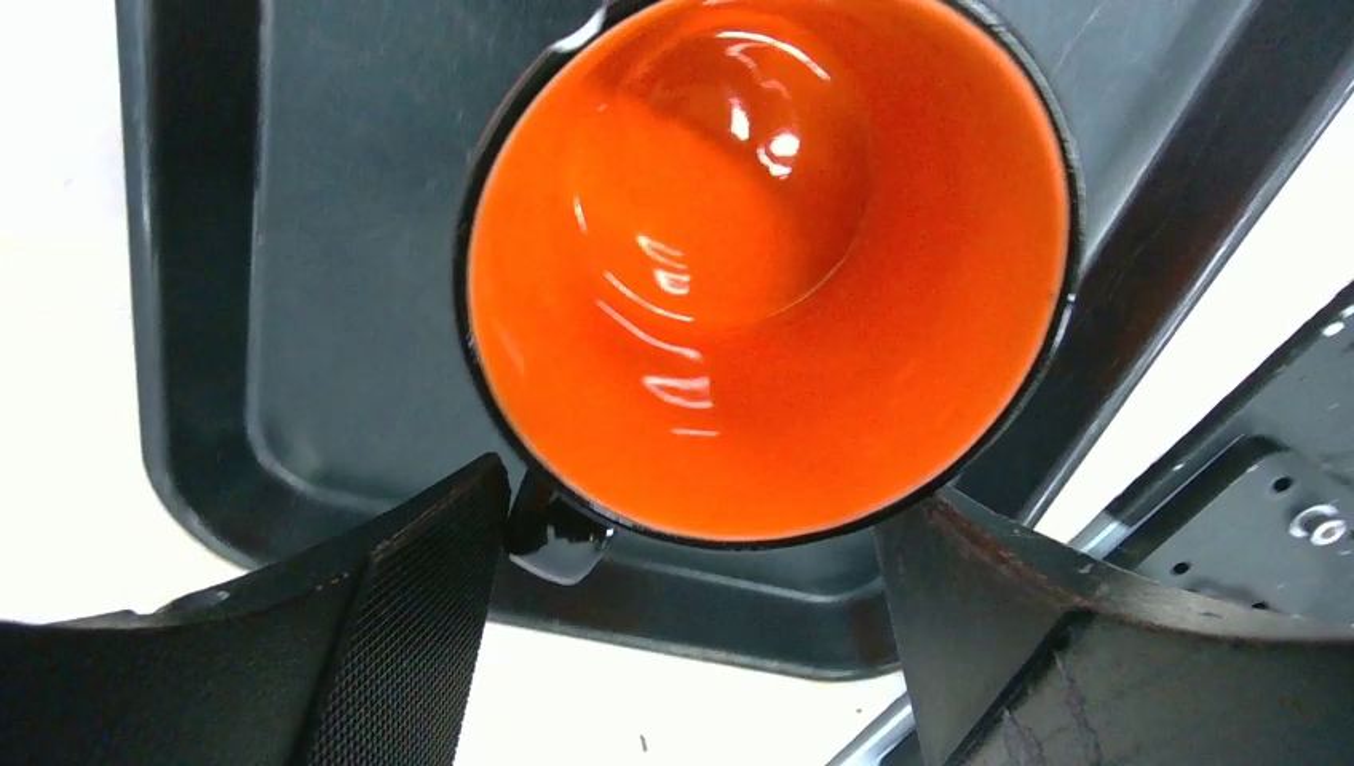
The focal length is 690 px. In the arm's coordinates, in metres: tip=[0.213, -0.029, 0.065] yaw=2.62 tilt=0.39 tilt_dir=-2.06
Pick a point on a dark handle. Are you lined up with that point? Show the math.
Dark handle: pixel (551, 541)
Going straight down, the gripper lands at: (690, 365)
Offset right in the picture ≈ -0.027 m
Offset up in the picture ≈ -0.003 m
Picture right, in the arm's axes = (cos(yaw), sin(yaw)) = (cos(2.62), sin(2.62)) = (-0.867, 0.498)
Picture up, in the arm's axes = (-sin(yaw), cos(yaw)) = (-0.498, -0.867)
Move = offset right * picture right + offset up * picture up = -0.027 * (-0.867, 0.498) + (-0.003) * (-0.498, -0.867) = (0.025, -0.011) m
New position = tip + move = (0.213, -0.029) + (0.025, -0.011) = (0.238, -0.040) m
Length of the move = sqrt(0.025^2 + (-0.011)^2) = 0.027 m
Lined up (within 0.02 m)? 0.027 >= 0.02, so no
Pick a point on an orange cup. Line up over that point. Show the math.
Orange cup: pixel (768, 257)
Going straight down, the gripper lands at: (690, 365)
Offset right in the picture ≈ 0.017 m
Offset up in the picture ≈ 0.040 m
Picture right, in the arm's axes = (cos(yaw), sin(yaw)) = (cos(2.62), sin(2.62)) = (-0.867, 0.498)
Picture up, in the arm's axes = (-sin(yaw), cos(yaw)) = (-0.498, -0.867)
Move = offset right * picture right + offset up * picture up = 0.017 * (-0.867, 0.498) + 0.040 * (-0.498, -0.867) = (-0.035, -0.026) m
New position = tip + move = (0.213, -0.029) + (-0.035, -0.026) = (0.178, -0.055) m
Length of the move = sqrt((-0.035)^2 + (-0.026)^2) = 0.044 m
Lined up to begin with (within 0.02 m)? 0.044 >= 0.02, so no
